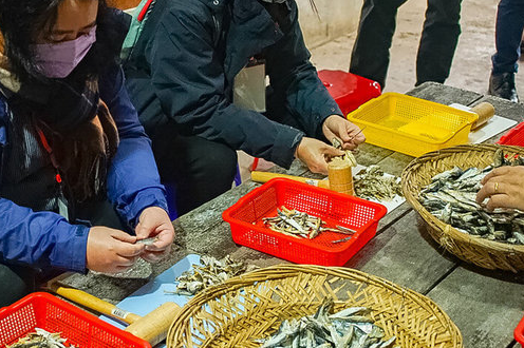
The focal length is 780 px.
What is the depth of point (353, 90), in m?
4.06
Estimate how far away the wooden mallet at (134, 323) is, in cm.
189.7
